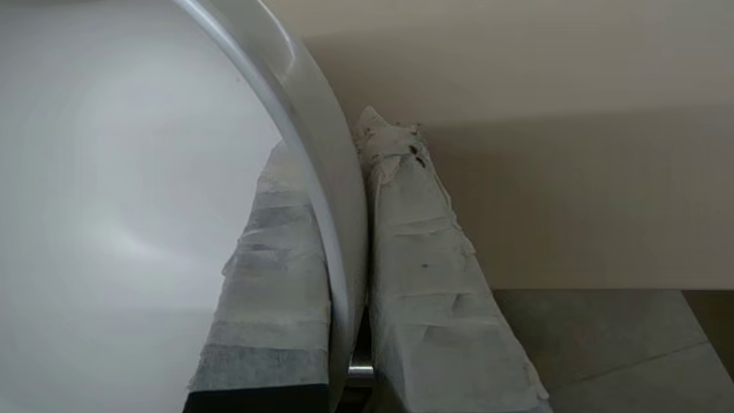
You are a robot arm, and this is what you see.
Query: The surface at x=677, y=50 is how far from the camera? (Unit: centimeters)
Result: 19.1 centimeters.
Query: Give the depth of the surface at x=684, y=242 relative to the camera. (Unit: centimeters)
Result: 20.8 centimeters.
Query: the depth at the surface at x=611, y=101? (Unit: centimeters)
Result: 19.8 centimeters.
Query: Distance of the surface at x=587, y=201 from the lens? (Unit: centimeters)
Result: 21.0 centimeters.
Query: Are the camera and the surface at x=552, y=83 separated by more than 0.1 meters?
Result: Yes.
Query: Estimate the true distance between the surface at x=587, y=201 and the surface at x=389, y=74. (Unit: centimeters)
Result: 7.5 centimeters.
